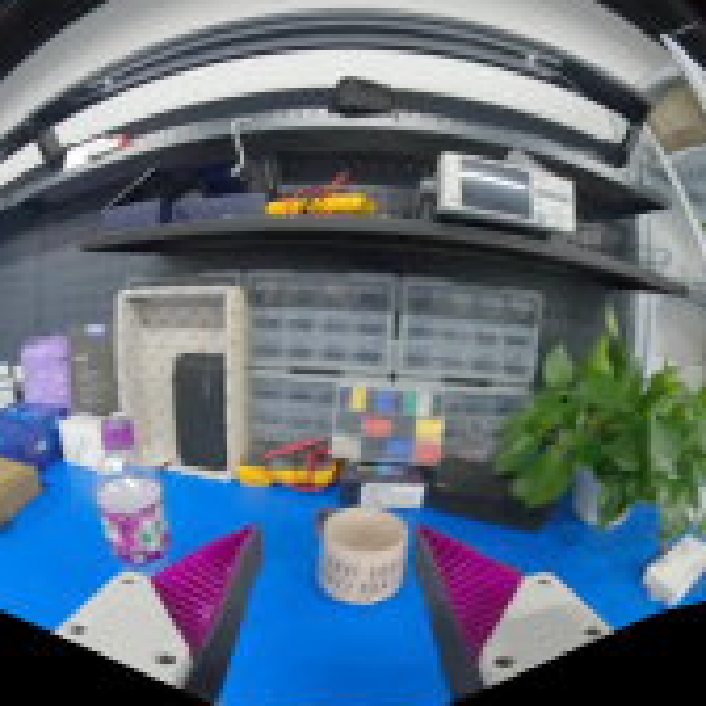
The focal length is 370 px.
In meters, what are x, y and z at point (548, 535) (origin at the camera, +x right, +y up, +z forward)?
(0.321, -0.284, 0.476)

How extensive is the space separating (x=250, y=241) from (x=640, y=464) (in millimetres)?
766

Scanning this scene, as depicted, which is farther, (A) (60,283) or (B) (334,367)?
(A) (60,283)

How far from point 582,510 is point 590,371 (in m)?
0.248

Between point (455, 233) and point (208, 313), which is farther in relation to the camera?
point (208, 313)

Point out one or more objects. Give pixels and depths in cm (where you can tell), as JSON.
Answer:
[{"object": "green plant", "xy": [624, 430]}, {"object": "patterned pink-and-white cup", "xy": [363, 565], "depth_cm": 33.0}, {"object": "blue table", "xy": [325, 657], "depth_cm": 26.5}, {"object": "white rack", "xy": [157, 380], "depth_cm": 67.7}]

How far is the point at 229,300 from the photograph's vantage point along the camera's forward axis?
57.3 cm

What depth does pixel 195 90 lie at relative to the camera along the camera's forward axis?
0.673 metres

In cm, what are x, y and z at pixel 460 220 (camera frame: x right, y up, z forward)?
(15.9, 19.8, 50.5)

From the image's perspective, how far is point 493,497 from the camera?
0.508 metres

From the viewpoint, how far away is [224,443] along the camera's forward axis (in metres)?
0.610

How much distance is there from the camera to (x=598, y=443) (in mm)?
395

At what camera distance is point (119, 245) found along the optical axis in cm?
57.2

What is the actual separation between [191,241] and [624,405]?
77.0 cm

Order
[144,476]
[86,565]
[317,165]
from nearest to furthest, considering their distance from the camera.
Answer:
[144,476] → [86,565] → [317,165]

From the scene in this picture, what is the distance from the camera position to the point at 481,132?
1.772ft

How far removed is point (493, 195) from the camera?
441mm

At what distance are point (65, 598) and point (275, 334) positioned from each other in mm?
566
